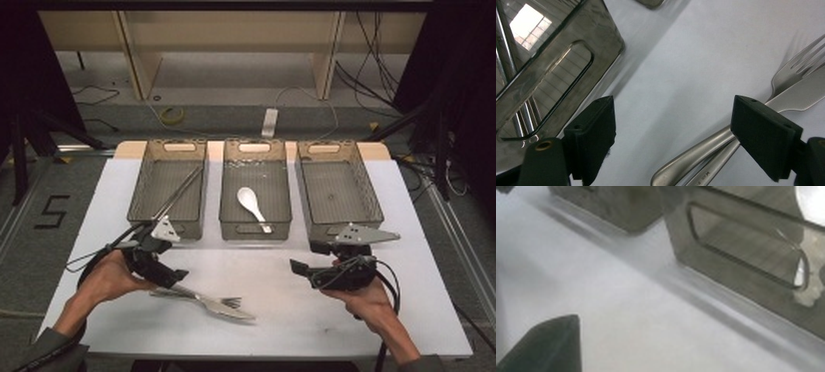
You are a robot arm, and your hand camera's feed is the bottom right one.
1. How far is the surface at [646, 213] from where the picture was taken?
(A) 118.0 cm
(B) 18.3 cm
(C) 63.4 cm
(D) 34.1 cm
(D) 34.1 cm
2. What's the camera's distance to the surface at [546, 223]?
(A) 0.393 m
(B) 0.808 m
(A) 0.393 m
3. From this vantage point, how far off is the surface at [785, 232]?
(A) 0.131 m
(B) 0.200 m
(B) 0.200 m
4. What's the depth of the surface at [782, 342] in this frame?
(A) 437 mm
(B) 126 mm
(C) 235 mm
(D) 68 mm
(C) 235 mm
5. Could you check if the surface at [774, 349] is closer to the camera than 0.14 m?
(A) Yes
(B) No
(B) No
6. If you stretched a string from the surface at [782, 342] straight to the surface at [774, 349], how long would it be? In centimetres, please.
0.7 cm
